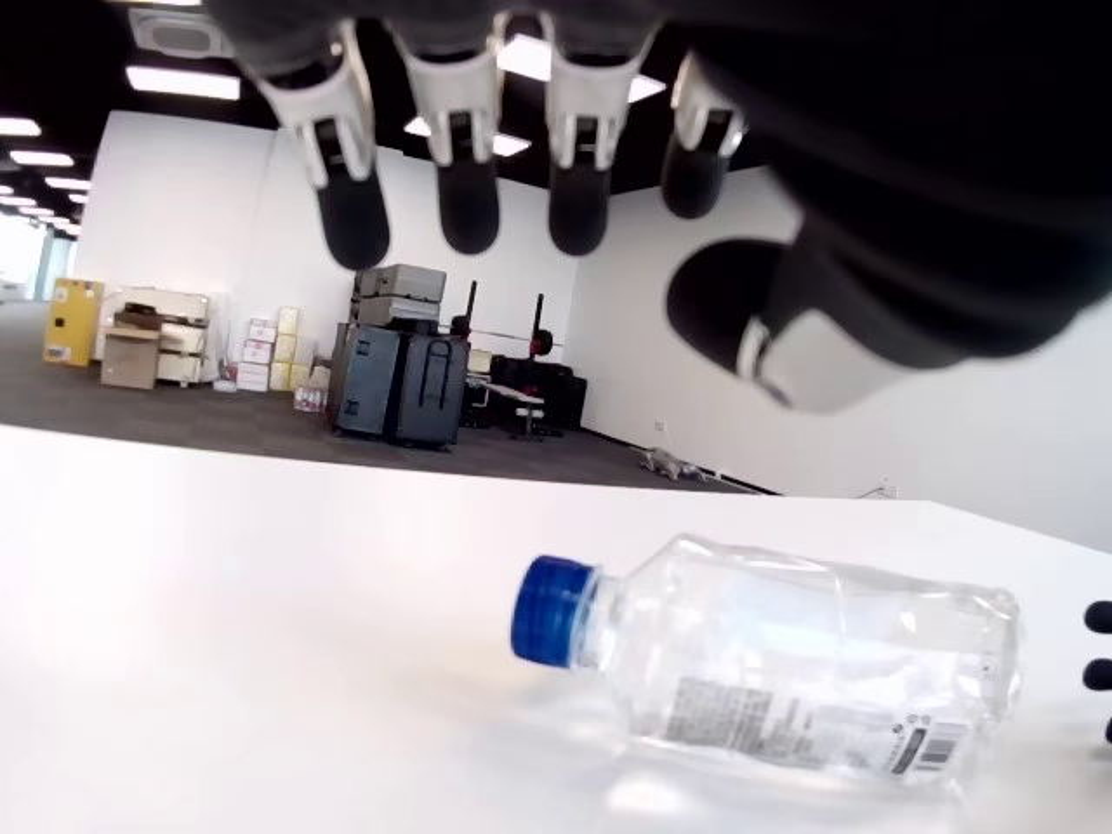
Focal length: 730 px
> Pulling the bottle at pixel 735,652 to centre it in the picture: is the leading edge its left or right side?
left
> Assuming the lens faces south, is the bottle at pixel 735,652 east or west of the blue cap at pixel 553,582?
west
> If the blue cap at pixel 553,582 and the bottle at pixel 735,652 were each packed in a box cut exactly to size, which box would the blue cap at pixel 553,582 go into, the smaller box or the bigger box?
the smaller box
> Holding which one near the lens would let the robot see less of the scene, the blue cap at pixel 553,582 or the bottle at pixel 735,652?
the bottle
